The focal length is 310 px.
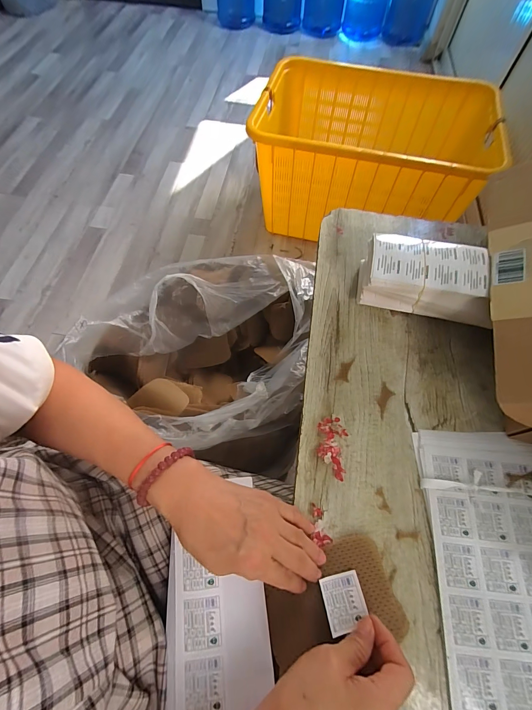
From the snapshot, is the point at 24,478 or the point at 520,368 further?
the point at 520,368

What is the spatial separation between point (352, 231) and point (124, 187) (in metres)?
1.394

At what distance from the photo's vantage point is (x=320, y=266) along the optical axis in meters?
0.488

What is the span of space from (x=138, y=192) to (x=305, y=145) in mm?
923

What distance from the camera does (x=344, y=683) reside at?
227 millimetres

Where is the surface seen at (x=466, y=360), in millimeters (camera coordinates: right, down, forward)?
(277, 8, 429)

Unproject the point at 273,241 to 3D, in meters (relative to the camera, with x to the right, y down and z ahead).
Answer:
(0.033, -0.472, 1.306)

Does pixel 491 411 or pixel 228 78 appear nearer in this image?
pixel 491 411

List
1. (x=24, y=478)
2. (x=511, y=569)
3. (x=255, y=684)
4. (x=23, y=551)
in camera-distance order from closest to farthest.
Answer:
(x=23, y=551) < (x=24, y=478) < (x=255, y=684) < (x=511, y=569)

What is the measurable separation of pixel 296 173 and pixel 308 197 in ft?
0.323

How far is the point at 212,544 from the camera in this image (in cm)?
25.3

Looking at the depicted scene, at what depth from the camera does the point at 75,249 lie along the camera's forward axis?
125.3 centimetres

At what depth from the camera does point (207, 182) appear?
1421 millimetres

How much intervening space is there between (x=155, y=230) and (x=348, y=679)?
1437 mm

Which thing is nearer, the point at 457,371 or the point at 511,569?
the point at 511,569

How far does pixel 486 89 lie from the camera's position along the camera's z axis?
1111 mm

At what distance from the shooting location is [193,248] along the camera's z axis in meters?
1.304

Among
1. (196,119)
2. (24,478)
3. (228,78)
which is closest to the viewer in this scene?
(24,478)

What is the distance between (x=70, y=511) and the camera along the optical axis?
0.760 feet

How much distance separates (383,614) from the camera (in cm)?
29.1

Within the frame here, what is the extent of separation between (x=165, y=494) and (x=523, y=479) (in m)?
0.392

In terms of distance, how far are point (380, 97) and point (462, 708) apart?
1.661 meters

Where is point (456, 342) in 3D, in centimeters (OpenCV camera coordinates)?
(26.9, -1.7, 44.0)
